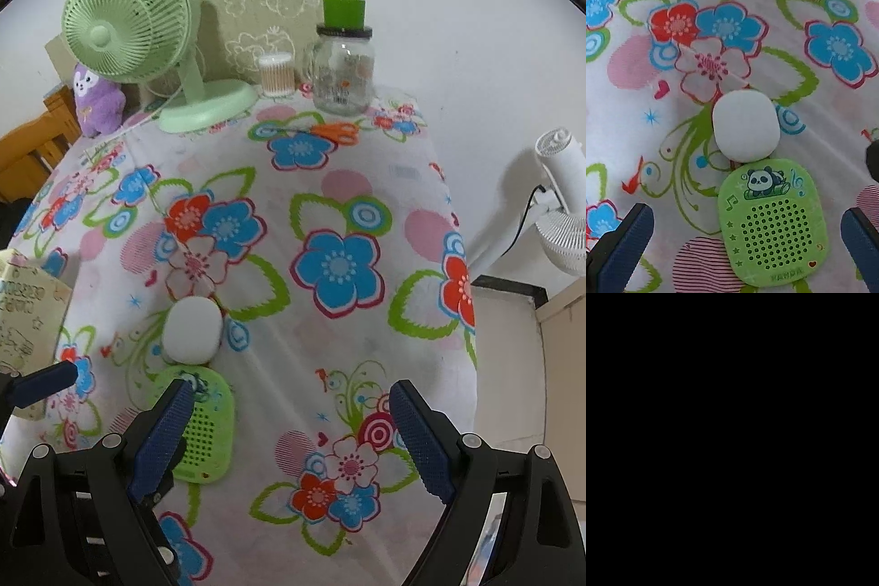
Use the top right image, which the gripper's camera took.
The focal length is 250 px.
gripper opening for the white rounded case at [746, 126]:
4.8 centimetres
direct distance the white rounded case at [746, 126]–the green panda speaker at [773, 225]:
7.3 centimetres
